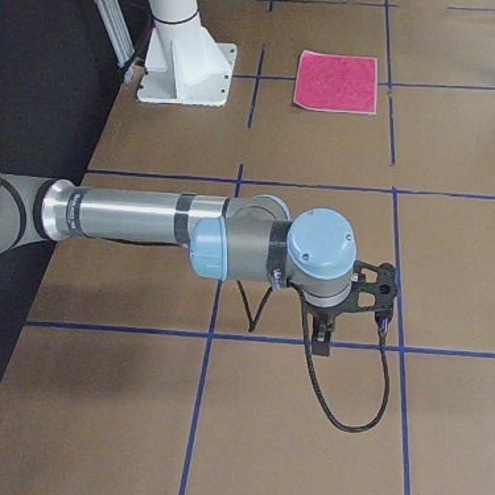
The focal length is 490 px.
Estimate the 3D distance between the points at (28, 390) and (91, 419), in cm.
14.6
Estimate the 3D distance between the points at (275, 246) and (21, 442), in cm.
72.1
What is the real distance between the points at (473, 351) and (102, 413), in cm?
74.3
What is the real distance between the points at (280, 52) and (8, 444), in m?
1.220
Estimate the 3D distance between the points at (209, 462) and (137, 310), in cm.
34.5
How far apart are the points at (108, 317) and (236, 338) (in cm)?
28.1
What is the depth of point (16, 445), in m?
0.901
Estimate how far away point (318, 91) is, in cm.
144.8
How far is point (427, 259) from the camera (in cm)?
112.5
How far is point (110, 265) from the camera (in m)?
1.115
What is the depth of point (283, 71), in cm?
149.9
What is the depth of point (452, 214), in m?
1.194
